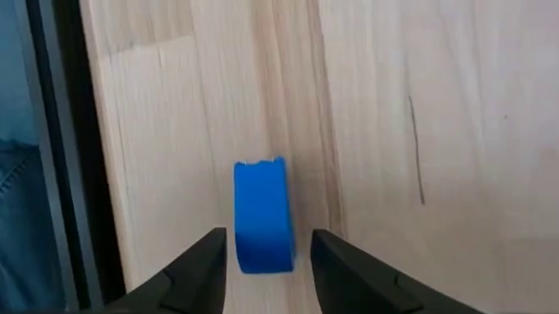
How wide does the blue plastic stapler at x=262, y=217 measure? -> Approx. 17 millimetres
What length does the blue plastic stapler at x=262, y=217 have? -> Approx. 35 millimetres
